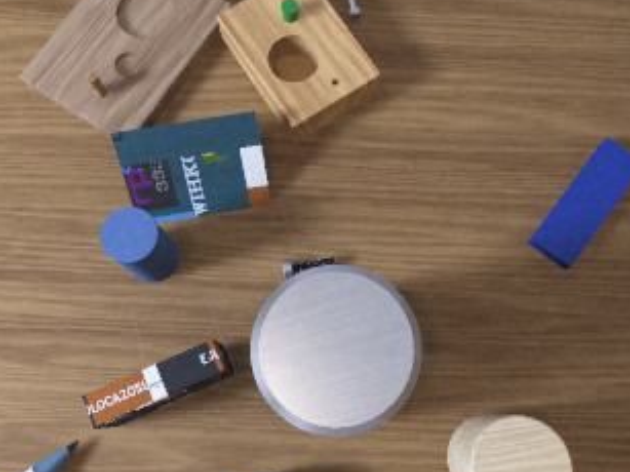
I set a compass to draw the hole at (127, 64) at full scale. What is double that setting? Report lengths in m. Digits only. 0.017
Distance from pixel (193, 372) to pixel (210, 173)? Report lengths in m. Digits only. 0.120
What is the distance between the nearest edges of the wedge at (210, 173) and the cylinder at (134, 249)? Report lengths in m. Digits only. 0.007
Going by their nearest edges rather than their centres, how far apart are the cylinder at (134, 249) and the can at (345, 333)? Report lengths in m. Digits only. 0.072
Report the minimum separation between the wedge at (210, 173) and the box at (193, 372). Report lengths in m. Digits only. 0.081
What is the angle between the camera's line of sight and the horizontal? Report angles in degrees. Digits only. 76
